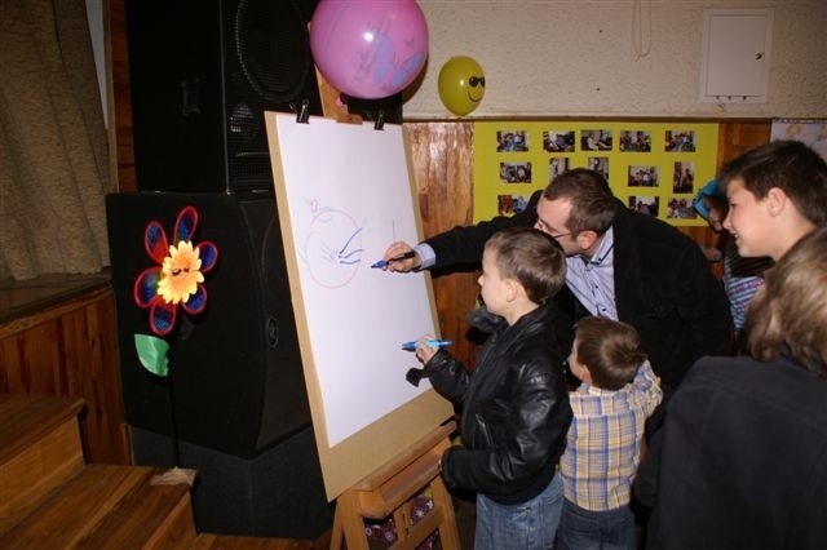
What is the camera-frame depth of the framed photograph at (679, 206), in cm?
299.4
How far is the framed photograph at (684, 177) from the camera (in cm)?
295.7
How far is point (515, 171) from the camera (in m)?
2.918
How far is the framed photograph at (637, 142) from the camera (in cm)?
291.8
